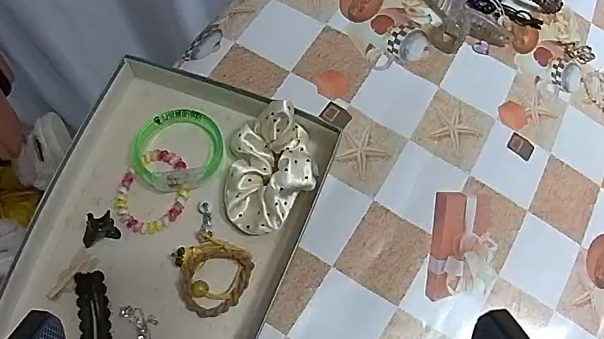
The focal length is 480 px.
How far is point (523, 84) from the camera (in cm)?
42.8
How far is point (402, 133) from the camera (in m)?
0.419
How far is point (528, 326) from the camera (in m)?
0.351
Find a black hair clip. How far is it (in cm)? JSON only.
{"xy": [89, 286], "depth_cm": 37.4}
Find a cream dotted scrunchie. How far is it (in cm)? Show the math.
Location: (272, 165)
Edges: (269, 104), (269, 231)
Span in the image = 231 - 104 = 127 px
Actual span ≈ 9.8 cm
Depth = focal length × actual span / span in the image = 480 × 9.8 / 127 = 37.0 cm
